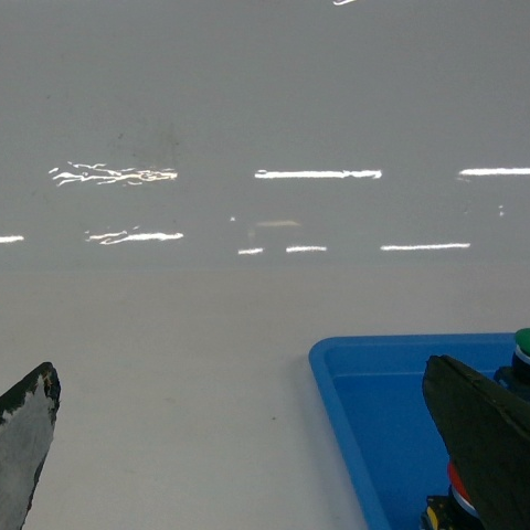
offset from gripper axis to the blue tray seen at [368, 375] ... 0.146 metres to the right, 0.229 metres down
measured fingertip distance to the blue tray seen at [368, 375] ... 0.365 metres
